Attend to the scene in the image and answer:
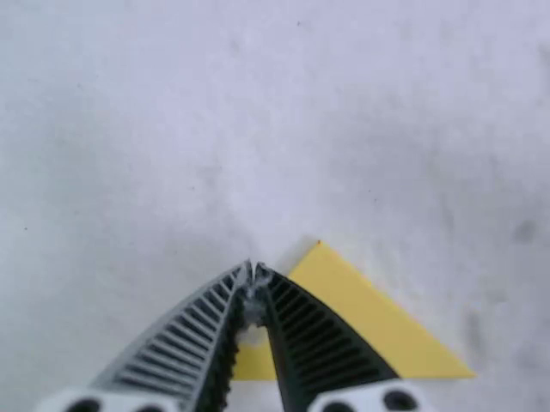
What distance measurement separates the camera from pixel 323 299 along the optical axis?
0.138 metres

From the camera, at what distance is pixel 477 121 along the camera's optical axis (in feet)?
0.455

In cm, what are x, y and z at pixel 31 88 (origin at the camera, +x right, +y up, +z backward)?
(-11.1, 5.3, -17.7)

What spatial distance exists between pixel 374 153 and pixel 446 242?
4.1cm

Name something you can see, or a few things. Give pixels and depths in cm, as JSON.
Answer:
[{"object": "yellow triangle", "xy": [369, 330], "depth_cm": 13.6}]

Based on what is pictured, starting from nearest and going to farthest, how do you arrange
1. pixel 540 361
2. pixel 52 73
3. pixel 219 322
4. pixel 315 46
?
1. pixel 219 322
2. pixel 540 361
3. pixel 315 46
4. pixel 52 73

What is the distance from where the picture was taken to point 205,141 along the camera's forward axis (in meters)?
0.158

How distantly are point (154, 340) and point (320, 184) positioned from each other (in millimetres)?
82

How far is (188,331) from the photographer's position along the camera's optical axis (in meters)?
0.097

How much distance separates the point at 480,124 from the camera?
0.454 ft

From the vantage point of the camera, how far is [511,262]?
132 millimetres

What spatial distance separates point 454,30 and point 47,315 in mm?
197

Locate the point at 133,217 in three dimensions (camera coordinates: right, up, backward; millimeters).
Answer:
(-58, -5, -161)

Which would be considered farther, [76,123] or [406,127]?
[76,123]

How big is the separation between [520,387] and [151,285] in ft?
0.449

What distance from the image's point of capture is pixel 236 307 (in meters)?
0.115

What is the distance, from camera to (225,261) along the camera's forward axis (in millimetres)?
151

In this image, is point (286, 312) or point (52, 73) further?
point (52, 73)
